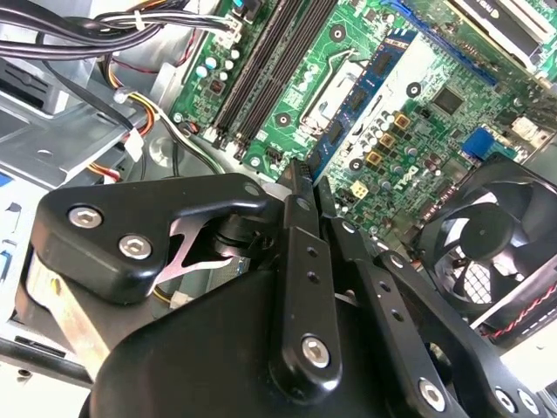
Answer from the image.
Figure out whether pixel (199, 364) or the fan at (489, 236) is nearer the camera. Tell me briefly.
Weighing the fan at (489, 236) against pixel (199, 364) for camera distance, the nearer is pixel (199, 364).
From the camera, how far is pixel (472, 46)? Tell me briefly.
The distance from the camera to pixel (472, 46) is 21.6 centimetres.
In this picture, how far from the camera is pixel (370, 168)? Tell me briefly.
Pixel (370, 168) is at a depth of 30.3 centimetres.
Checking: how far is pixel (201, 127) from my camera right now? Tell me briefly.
From the viewpoint of this photo, pixel (201, 127) is 28.3 centimetres away.
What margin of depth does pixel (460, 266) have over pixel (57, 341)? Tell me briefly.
Taking pixel (57, 341) as the reference, pixel (460, 266) is farther away by 14.8 centimetres.
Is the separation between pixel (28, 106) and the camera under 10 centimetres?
no
